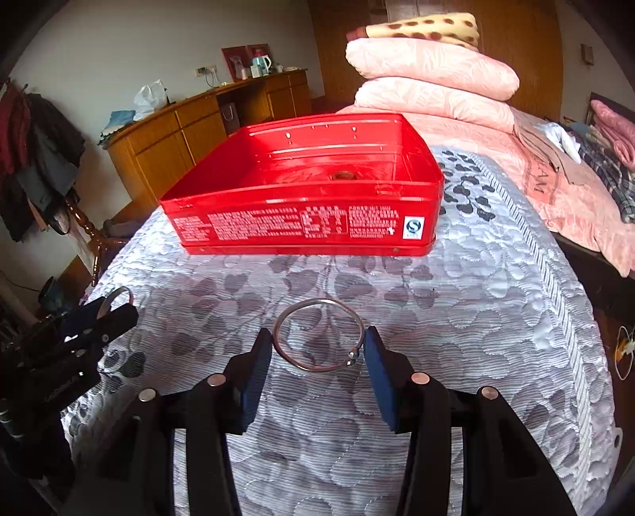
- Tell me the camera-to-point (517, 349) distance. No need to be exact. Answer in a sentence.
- The depth of point (517, 349) is 119 mm.
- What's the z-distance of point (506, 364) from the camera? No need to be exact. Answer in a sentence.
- From where the picture was taken, point (506, 364) is about 115 mm away.
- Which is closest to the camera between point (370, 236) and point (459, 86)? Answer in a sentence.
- Comparing how far point (370, 236) and point (459, 86) are from the camera, the nearer is point (370, 236).
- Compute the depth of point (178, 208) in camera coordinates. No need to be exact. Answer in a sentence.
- Point (178, 208) is at a depth of 188 mm.
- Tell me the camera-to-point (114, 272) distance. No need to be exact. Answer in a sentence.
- From the lens, point (114, 272) is about 243 mm away.
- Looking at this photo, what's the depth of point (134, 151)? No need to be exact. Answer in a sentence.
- Relative to the camera, point (134, 151) sits at a depth of 1024 mm.
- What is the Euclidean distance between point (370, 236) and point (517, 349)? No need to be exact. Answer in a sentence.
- The distance of point (370, 236) from point (517, 349) is about 141 mm.
